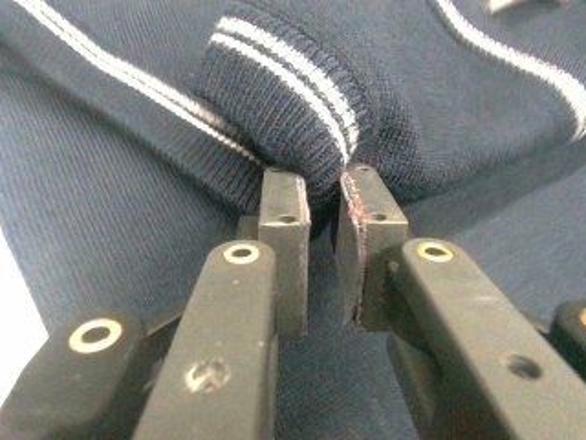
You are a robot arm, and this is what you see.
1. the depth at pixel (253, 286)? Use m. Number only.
0.069
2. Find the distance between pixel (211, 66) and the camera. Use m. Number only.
0.112
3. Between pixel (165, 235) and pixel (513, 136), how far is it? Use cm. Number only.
13.9
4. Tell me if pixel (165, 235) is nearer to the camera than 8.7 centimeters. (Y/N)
N
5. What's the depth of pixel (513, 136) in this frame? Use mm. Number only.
157
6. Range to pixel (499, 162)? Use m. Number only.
0.158
